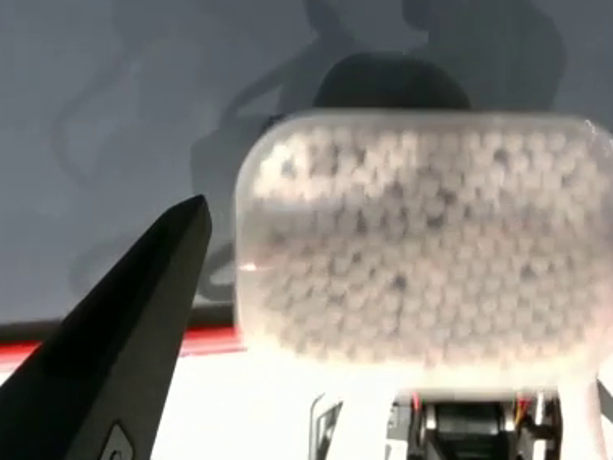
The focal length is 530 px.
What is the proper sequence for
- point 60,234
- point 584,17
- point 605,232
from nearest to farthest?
point 605,232
point 584,17
point 60,234

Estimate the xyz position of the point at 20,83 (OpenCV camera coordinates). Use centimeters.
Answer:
(-10.0, -5.2, 20.3)

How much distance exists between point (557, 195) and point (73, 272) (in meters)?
0.171

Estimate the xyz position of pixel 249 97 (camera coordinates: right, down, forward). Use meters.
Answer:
(-0.019, -0.048, 0.197)

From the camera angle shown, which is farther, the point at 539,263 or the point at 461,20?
the point at 461,20

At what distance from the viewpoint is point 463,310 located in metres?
0.108

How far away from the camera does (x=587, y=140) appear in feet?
0.343

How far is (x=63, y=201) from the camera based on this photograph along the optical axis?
20.5 cm

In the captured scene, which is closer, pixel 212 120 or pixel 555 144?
pixel 555 144

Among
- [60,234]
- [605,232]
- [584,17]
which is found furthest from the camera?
[60,234]

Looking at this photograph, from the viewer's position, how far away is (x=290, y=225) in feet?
0.357

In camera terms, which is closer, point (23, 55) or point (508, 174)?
point (508, 174)

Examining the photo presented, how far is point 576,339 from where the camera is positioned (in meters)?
0.106

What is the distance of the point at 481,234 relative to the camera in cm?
10.7

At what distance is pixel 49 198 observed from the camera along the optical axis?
20.5 centimetres

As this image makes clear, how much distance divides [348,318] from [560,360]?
46mm

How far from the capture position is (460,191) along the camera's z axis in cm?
10.7

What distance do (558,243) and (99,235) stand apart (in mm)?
161

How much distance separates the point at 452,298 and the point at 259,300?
0.131 ft

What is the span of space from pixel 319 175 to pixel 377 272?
2.3 centimetres

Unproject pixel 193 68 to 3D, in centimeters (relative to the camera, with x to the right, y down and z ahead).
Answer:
(-3.9, -5.8, 19.8)

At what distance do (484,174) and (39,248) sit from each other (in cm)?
16.7

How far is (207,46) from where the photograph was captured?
0.197m
